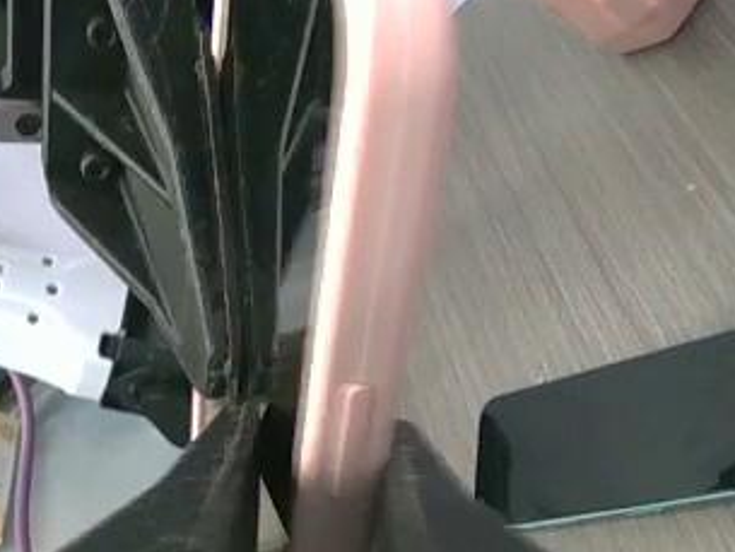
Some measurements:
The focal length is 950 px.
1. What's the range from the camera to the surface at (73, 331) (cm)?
45.9 cm
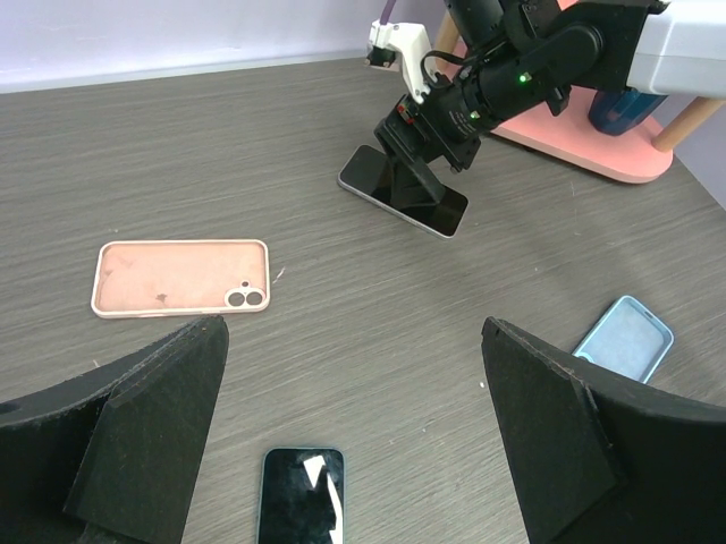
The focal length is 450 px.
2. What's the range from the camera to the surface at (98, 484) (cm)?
7.6 cm
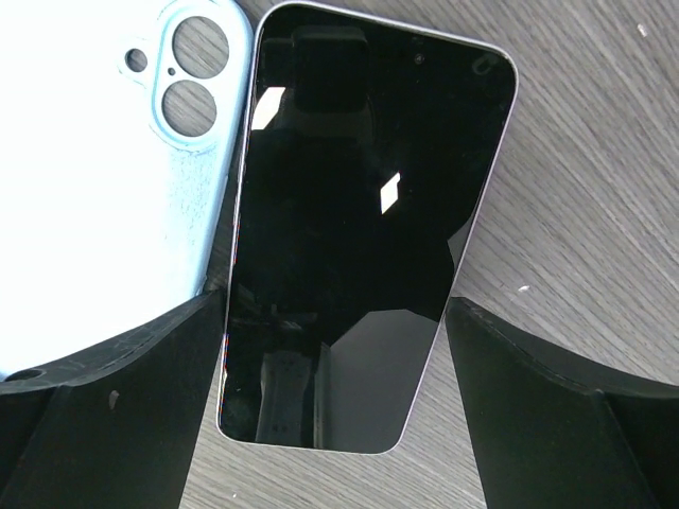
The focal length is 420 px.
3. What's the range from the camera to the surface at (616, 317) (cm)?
16.7 cm
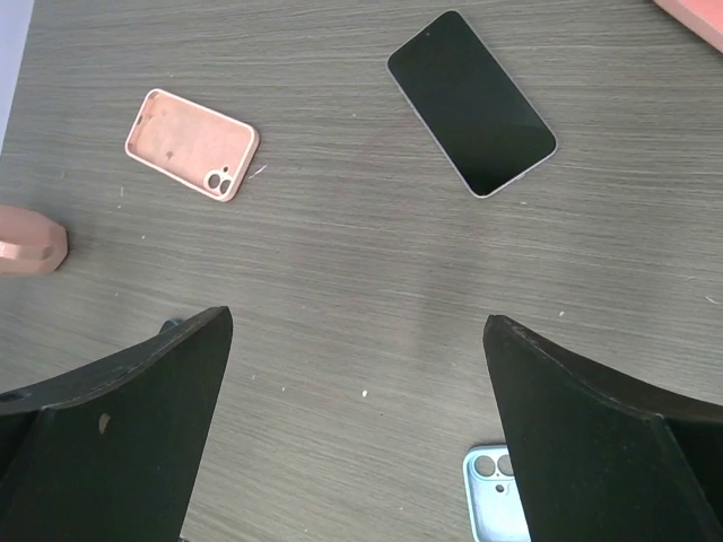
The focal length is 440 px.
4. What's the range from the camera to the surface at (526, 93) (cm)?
35.8 cm
